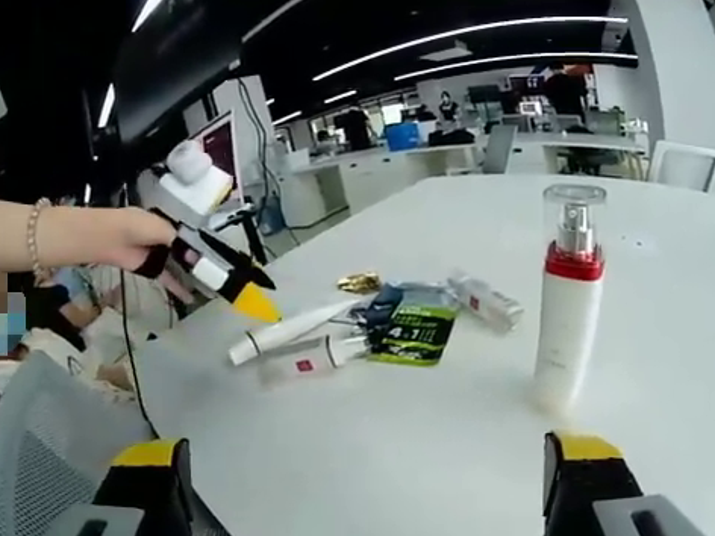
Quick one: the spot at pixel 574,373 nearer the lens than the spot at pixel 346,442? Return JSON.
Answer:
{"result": true}
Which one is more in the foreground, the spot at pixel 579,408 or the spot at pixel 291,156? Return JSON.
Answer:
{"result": "spot at pixel 579,408"}
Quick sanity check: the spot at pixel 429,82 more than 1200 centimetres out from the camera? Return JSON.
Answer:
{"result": false}
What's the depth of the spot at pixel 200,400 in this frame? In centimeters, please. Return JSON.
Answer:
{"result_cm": 32.4}
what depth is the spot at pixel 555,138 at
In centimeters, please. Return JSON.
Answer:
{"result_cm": 213.0}
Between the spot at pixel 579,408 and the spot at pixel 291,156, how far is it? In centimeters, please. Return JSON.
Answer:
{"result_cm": 389.8}
